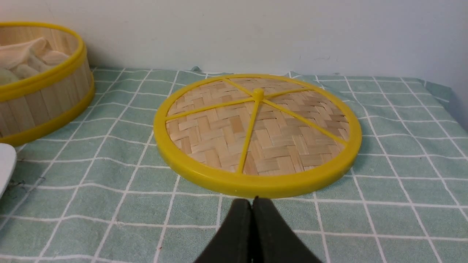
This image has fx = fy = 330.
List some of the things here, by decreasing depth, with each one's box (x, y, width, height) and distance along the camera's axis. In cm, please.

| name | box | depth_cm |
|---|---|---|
| beige cloth | [0, 38, 68, 47] | 48.3 |
| yellow bamboo steamer basket | [0, 22, 95, 124] | 38.3 |
| yellow bamboo steamer basket | [154, 74, 208, 124] | 36.7 |
| white plate | [0, 144, 16, 53] | 33.4 |

